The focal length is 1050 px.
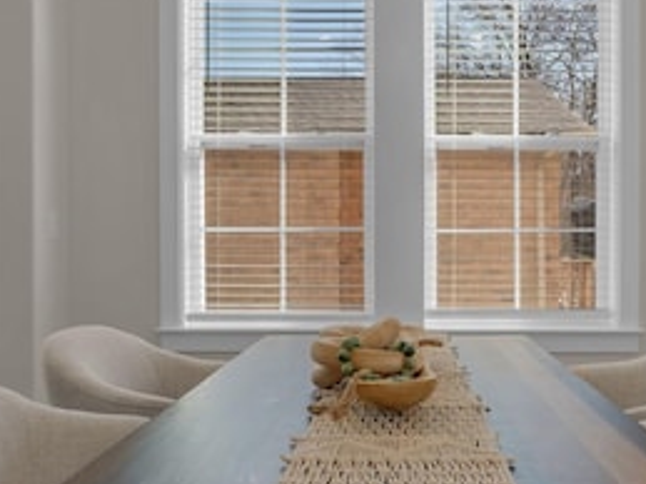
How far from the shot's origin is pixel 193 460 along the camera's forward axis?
61.6 inches

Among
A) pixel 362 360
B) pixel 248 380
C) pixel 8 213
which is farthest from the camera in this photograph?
pixel 8 213

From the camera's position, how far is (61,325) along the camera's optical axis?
4544 millimetres

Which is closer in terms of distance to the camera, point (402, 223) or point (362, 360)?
point (362, 360)

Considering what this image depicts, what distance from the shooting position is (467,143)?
459 cm

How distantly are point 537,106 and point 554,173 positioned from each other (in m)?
0.31

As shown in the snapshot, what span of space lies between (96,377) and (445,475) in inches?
59.3

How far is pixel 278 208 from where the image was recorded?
4.69 meters

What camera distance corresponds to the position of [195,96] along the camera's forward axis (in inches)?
185

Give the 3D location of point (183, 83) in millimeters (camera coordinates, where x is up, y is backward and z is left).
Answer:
(689, -4634, 602)

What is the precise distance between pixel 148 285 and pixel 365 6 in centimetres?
154

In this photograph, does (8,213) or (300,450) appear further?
(8,213)

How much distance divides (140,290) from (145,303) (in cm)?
6

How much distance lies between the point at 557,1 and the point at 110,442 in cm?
319

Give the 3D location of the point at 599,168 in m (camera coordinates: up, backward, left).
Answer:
(0.32, -4.56, -1.22)

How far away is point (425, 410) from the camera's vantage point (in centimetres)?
191

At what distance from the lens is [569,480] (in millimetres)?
1406

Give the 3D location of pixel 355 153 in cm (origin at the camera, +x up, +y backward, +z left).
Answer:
(39, -465, -15)

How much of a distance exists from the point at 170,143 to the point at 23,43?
0.74 metres

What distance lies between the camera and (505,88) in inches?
181

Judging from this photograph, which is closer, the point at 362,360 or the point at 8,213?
the point at 362,360

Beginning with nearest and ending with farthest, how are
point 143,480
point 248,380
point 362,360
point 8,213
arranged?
point 143,480 < point 362,360 < point 248,380 < point 8,213

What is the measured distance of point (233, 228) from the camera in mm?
4709
